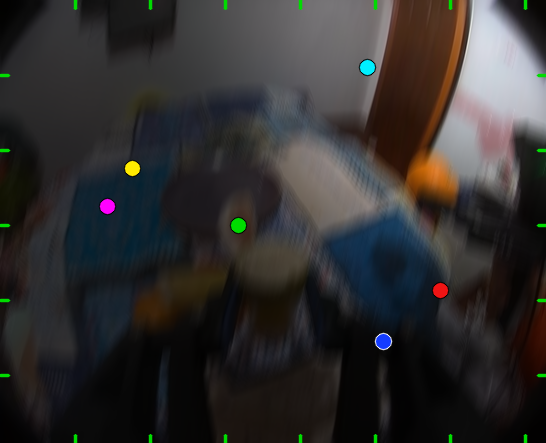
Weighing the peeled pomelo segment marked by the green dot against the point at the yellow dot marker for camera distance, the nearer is the peeled pomelo segment marked by the green dot.
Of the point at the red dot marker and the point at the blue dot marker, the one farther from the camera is the point at the red dot marker.
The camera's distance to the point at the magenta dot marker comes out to 28.1 centimetres.
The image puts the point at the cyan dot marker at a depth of 152.3 centimetres.
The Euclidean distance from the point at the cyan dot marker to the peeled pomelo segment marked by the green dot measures 221.4 centimetres.
